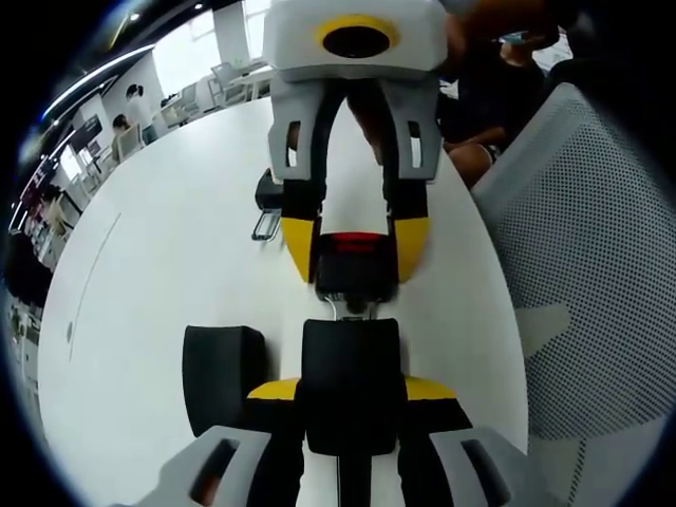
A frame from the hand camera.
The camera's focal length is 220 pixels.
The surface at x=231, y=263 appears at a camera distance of 6.8 in.
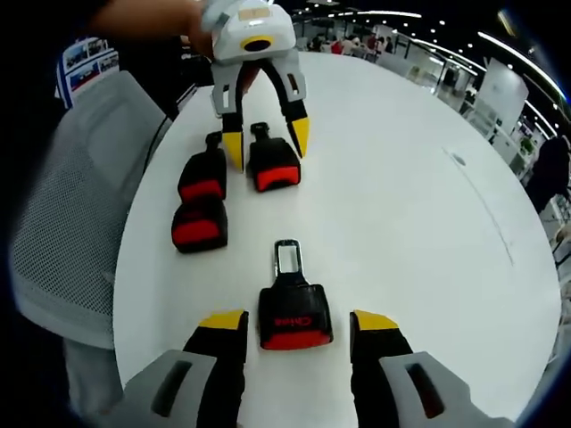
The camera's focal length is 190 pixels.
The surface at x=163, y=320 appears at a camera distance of 5.2 in.
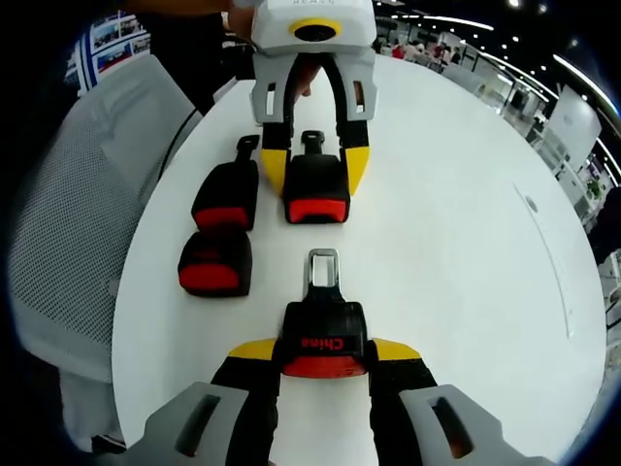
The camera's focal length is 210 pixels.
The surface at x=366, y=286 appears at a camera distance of 6.3 in.
